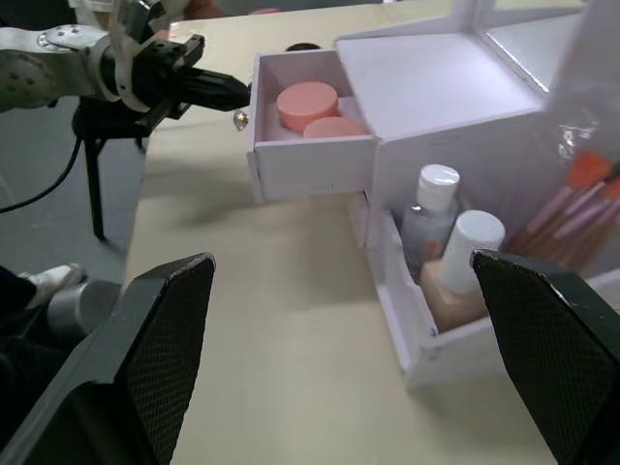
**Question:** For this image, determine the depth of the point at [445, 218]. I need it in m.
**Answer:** 0.233 metres.

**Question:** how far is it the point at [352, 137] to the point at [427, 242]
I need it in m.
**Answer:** 0.086 metres.

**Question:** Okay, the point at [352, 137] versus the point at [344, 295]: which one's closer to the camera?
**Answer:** The point at [352, 137].

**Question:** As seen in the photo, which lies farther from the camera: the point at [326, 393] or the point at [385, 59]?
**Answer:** The point at [385, 59].

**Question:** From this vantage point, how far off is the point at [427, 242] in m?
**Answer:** 0.249 metres.

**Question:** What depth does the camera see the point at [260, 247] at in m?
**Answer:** 0.340 metres.

